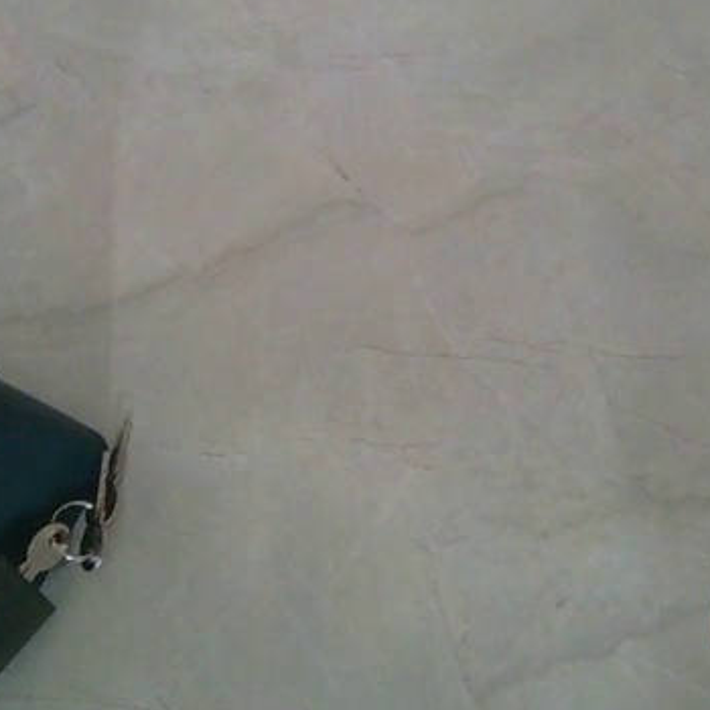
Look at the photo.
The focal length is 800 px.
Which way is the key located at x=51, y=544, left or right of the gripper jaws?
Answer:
Left, I think.
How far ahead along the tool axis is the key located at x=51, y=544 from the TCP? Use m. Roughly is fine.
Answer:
Around 0.13 m forward.
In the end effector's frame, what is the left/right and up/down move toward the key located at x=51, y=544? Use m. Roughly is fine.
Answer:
It's 0.09 m left and 0.12 m down.
